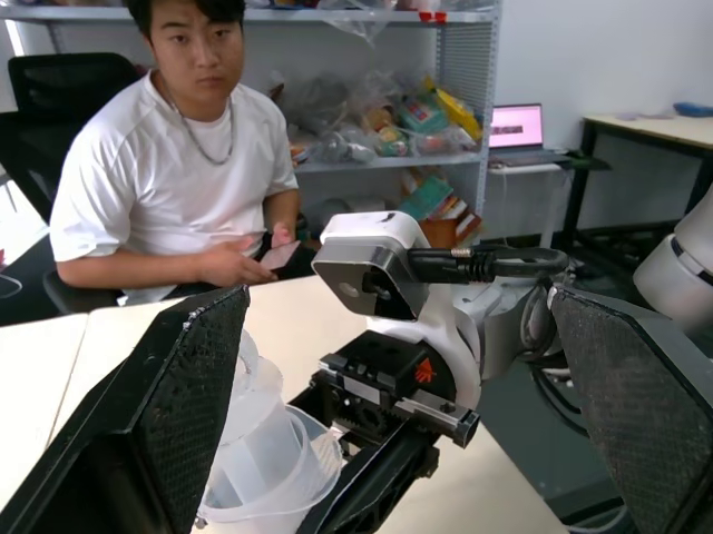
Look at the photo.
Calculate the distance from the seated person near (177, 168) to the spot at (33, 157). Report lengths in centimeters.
About 42.1 centimeters.

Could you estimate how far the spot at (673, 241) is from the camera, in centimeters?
About 28.7 centimeters.

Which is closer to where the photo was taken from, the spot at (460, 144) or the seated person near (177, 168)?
The seated person near (177, 168).

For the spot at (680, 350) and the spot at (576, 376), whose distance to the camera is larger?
The spot at (576, 376).

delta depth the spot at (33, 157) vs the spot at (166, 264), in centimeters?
About 12.8 centimeters.

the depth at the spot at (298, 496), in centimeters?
About 13.7 centimeters.

